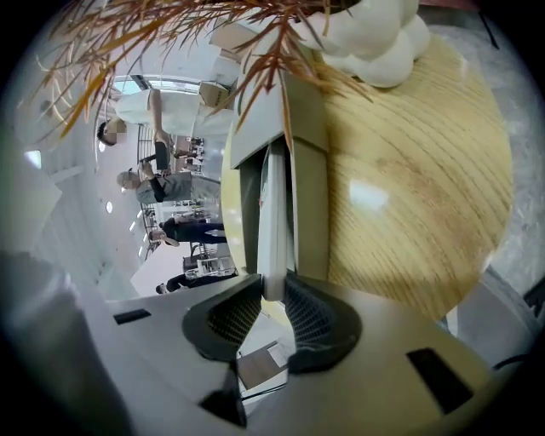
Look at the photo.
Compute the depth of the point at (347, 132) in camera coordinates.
about 98 millimeters

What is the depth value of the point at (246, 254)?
about 186 millimeters

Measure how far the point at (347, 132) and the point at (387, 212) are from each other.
about 79 millimeters

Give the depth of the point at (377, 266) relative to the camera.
about 84 millimeters

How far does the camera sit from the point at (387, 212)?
about 79 millimeters

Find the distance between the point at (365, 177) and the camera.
about 91 millimeters

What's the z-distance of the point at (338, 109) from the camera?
about 100 millimeters

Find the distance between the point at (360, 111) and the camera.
about 84 millimeters

